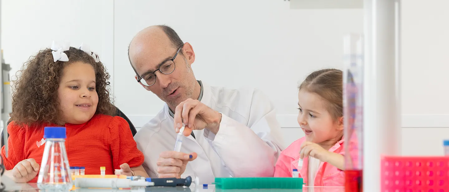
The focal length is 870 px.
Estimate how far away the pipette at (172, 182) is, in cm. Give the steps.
Endpoints: (146, 181), (198, 178)
Physical size ≈ 13.1 cm
Size in pixels = sqrt((198 - 146)^2 + (181 - 178)^2) = 52 px
Depth = focal length * physical size / size in pixels = 870 * 13.1 / 52 = 219.2 cm
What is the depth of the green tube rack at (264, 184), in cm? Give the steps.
Endpoints: (214, 183), (303, 183)
Physical size ≈ 22.5 cm
Size in pixels = 303 - 214 = 89 px
Depth = focal length * physical size / size in pixels = 870 * 22.5 / 89 = 219.9 cm
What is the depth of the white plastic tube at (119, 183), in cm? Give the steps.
Endpoints: (74, 183), (154, 183)
Physical size ≈ 19.6 cm
Size in pixels = 154 - 74 = 80 px
Depth = focal length * physical size / size in pixels = 870 * 19.6 / 80 = 213.2 cm
